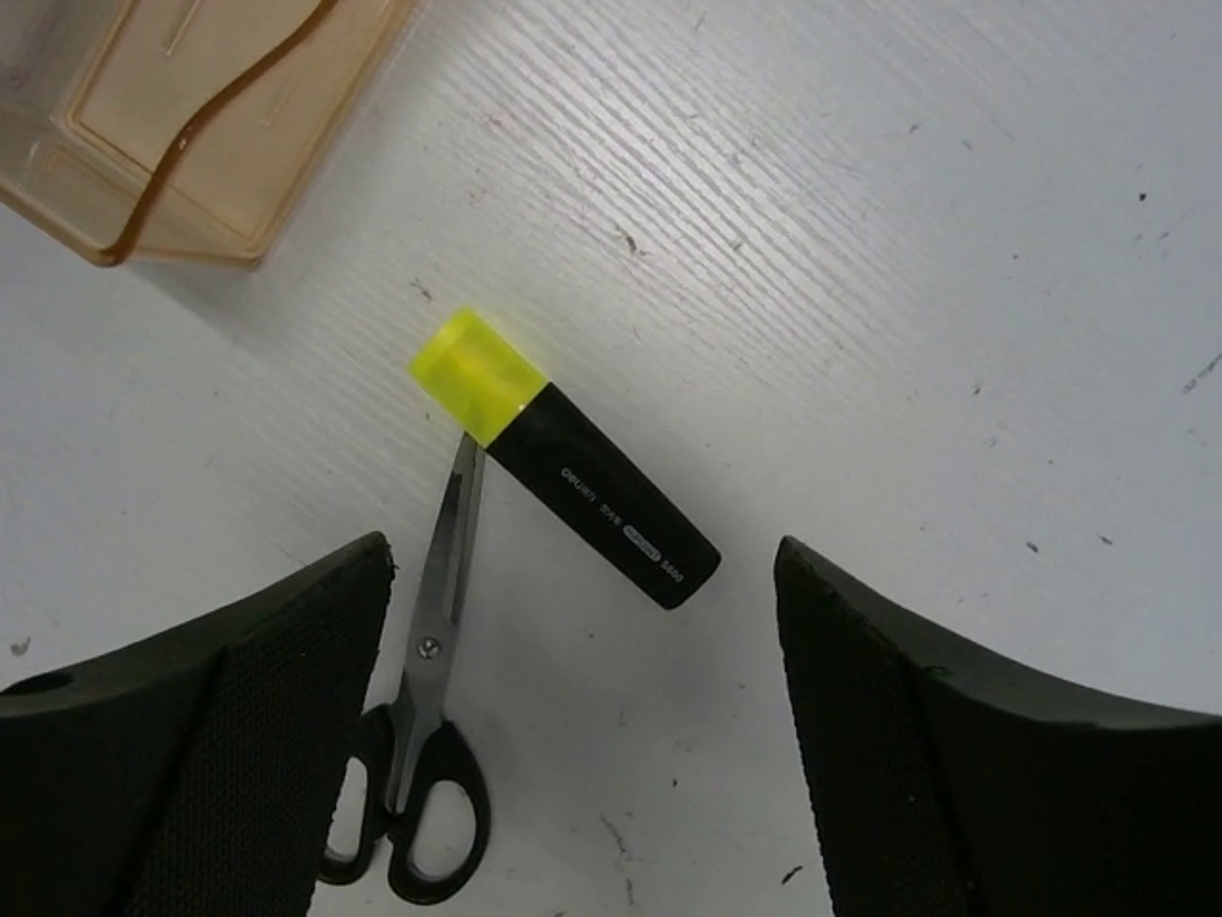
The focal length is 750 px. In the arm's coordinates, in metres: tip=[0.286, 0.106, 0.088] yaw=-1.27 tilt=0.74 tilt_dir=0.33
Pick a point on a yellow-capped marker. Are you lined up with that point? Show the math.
Yellow-capped marker: pixel (482, 381)
Going straight down, the gripper lands at: (596, 495)
Gap right in the image ≈ -0.032 m
Gap up in the image ≈ 0.032 m
Image right, in the arm's axes = (cos(yaw), sin(yaw)) = (cos(-1.27), sin(-1.27)) = (0.296, -0.955)
Image up, in the arm's axes = (-sin(yaw), cos(yaw)) = (0.955, 0.296)
Move = gap right × image right + gap up × image up = -0.032 × (0.296, -0.955) + 0.032 × (0.955, 0.296) = (0.021, 0.040) m
New position = tip + move = (0.286, 0.106) + (0.021, 0.040) = (0.307, 0.146) m
Length of the move = √(0.021² + 0.040²) = 0.045 m
Lined up (within 0.02 m)? 0.045 ≥ 0.02, so no
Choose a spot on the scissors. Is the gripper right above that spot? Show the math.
Scissors: pixel (409, 749)
Going straight down, the gripper lands at: (596, 495)
Gap right in the image ≈ -0.060 m
Gap up in the image ≈ -0.086 m
Image right, in the arm's axes = (cos(yaw), sin(yaw)) = (cos(-1.27), sin(-1.27)) = (0.296, -0.955)
Image up, in the arm's axes = (-sin(yaw), cos(yaw)) = (0.955, 0.296)
Move = gap right × image right + gap up × image up = -0.060 × (0.296, -0.955) + (-0.086) × (0.955, 0.296) = (-0.100, 0.032) m
New position = tip + move = (0.286, 0.106) + (-0.100, 0.032) = (0.186, 0.138) m
Length of the move = √((-0.100)² + 0.032²) = 0.105 m
Lined up (within 0.02 m)? 0.105 ≥ 0.02, so no
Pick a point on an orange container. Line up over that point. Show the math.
Orange container: pixel (167, 125)
Going straight down, the gripper lands at: (596, 495)
Gap right in the image ≈ -0.124 m
Gap up in the image ≈ 0.104 m
Image right, in the arm's axes = (cos(yaw), sin(yaw)) = (cos(-1.27), sin(-1.27)) = (0.296, -0.955)
Image up, in the arm's axes = (-sin(yaw), cos(yaw)) = (0.955, 0.296)
Move = gap right × image right + gap up × image up = -0.124 × (0.296, -0.955) + 0.104 × (0.955, 0.296) = (0.063, 0.149) m
New position = tip + move = (0.286, 0.106) + (0.063, 0.149) = (0.349, 0.255) m
Length of the move = √(0.063² + 0.149²) = 0.162 m
Lined up before the move (within 0.02 m)? 0.162 ≥ 0.02, so no
